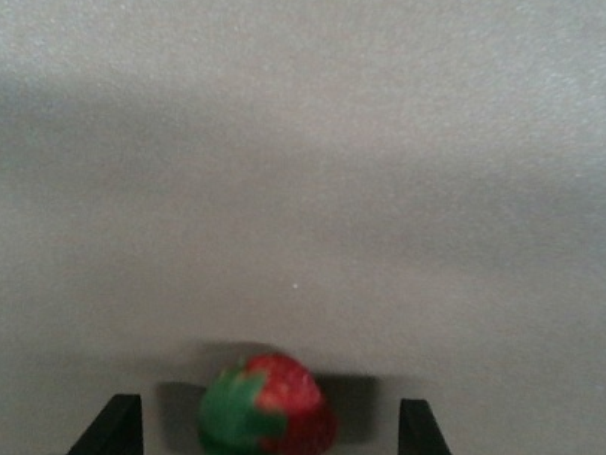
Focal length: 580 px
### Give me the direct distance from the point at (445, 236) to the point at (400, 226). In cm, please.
1.2 cm

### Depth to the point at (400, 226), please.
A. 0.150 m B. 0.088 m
A

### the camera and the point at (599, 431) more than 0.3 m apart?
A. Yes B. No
B

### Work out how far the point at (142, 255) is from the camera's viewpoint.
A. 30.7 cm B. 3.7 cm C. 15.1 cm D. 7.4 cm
C

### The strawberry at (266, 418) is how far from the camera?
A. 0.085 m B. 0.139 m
B

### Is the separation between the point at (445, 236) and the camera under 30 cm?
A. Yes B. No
A

